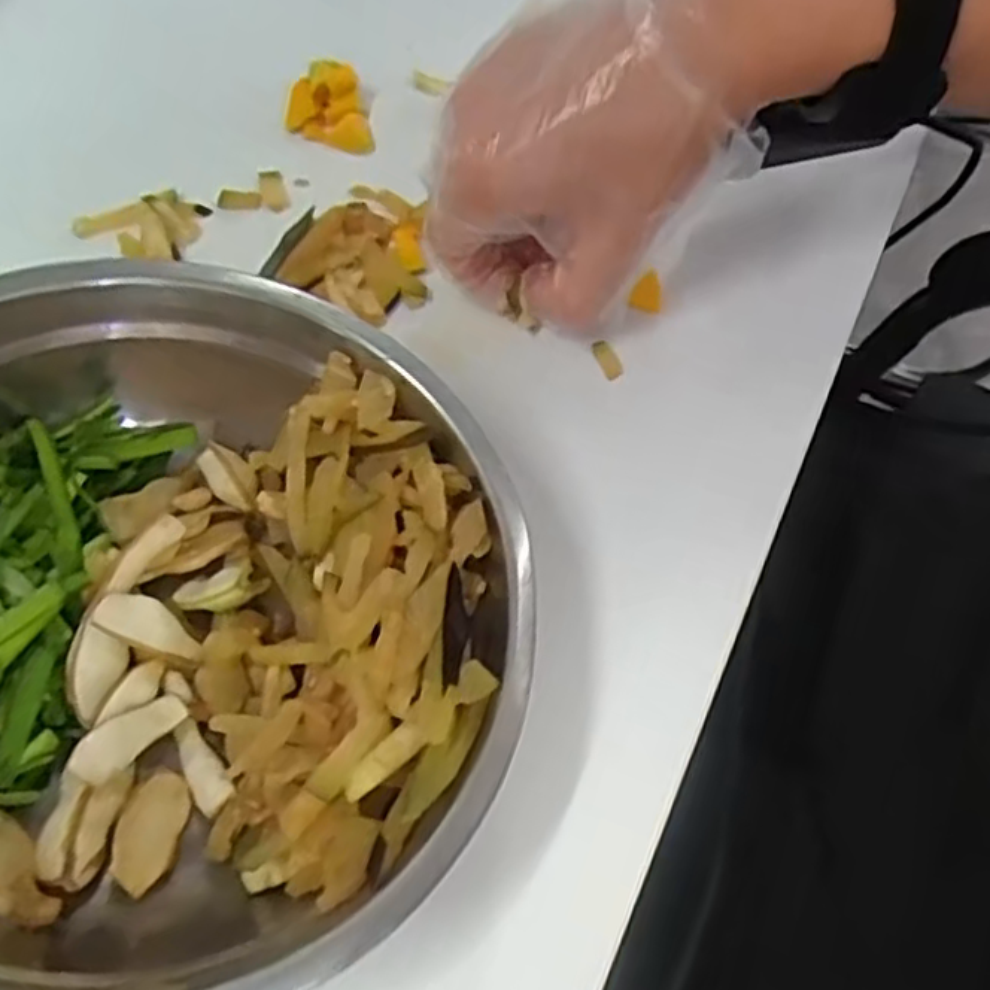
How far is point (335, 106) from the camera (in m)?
0.385
